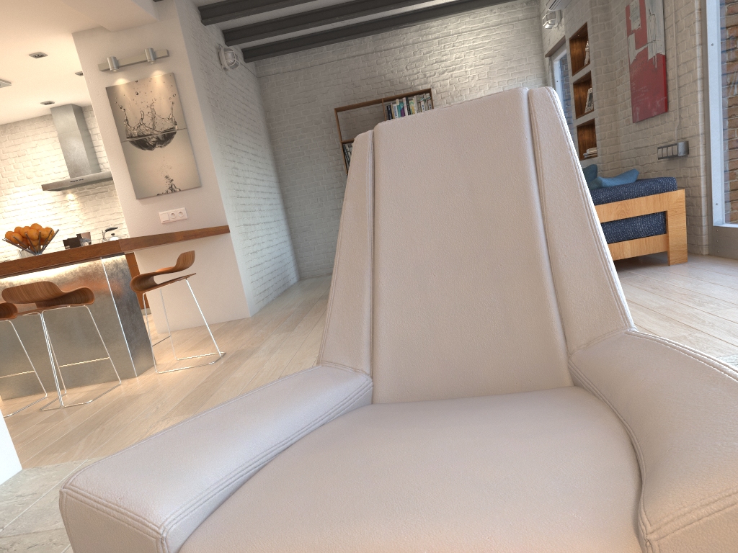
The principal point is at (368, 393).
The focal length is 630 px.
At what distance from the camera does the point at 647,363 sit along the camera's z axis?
101 centimetres

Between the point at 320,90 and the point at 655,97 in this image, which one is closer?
the point at 655,97

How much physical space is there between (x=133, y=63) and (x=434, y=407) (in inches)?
230

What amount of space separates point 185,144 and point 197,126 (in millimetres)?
201

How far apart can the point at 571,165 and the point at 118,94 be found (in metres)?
5.78

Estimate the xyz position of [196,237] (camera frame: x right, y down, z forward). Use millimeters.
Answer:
(-1406, -1274, 5117)

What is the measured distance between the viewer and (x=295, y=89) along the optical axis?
8.79 meters

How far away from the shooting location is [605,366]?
3.60 ft

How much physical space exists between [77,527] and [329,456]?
1.32 ft

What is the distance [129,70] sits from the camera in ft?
18.9

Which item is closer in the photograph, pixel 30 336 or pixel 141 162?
pixel 30 336

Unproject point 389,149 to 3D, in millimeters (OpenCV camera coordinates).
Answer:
(45, -541, 1392)

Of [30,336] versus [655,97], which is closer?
[30,336]

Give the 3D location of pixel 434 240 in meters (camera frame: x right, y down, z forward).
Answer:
(0.14, -0.33, 1.34)

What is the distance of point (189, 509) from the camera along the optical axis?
3.06 ft

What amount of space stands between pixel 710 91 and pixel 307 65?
5.89m

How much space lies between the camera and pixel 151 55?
221 inches

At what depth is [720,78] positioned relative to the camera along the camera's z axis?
4378 mm

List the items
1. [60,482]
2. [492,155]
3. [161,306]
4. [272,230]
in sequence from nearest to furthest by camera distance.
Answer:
[492,155], [60,482], [161,306], [272,230]

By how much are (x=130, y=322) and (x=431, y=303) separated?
3605mm

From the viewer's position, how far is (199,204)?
6.07 meters

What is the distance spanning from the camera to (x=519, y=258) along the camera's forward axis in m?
1.27

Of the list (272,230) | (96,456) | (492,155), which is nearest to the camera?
(492,155)
